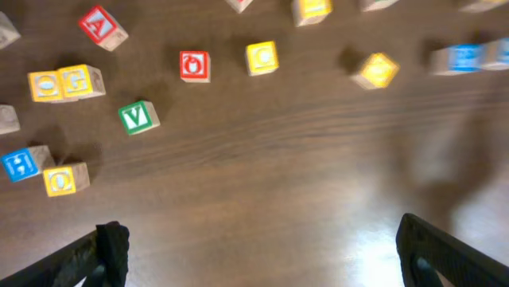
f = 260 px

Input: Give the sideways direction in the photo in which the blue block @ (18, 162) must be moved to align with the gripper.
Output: Right
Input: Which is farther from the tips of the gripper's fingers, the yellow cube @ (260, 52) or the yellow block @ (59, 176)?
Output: The yellow block
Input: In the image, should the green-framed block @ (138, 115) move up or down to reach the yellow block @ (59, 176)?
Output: Down
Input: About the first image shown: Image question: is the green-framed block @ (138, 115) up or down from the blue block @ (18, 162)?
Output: Up
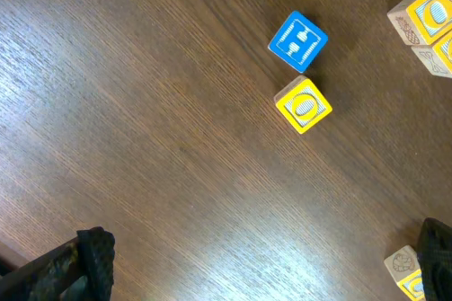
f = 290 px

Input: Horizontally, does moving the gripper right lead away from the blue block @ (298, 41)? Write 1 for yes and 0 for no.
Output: 0
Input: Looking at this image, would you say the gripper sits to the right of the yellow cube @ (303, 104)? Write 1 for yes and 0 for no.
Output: 0
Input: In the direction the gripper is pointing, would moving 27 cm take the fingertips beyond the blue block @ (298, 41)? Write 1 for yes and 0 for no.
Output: 1
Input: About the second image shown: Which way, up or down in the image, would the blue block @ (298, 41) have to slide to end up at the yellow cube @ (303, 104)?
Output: Down
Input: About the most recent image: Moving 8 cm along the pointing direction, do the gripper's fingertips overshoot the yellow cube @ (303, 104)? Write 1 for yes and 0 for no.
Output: 0
